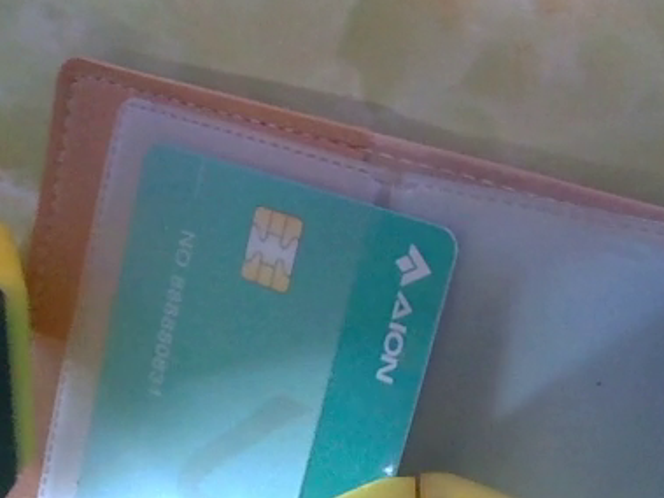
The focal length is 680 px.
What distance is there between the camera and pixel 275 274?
10.8cm

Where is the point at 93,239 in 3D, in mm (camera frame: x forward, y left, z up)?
(123, 41, 2)

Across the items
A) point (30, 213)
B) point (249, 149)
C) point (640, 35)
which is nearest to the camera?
point (640, 35)

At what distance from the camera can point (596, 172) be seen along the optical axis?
0.300 ft

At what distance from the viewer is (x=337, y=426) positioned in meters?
0.106

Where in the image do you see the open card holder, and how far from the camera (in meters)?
(610, 344), 0.091 meters

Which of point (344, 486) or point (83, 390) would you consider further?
point (83, 390)

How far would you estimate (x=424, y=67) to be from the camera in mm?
100

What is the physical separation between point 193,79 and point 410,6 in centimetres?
3.8

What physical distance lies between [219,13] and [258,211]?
0.033 metres

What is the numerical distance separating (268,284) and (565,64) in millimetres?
55

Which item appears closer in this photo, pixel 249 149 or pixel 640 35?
pixel 640 35

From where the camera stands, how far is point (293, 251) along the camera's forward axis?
0.351 ft

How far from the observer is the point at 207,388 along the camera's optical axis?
0.114 m

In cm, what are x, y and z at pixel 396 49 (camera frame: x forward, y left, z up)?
(10.2, -1.0, 3.0)

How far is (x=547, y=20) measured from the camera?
3.65 inches

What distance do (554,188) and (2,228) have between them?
9.2 cm

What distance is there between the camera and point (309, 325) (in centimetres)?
10.6
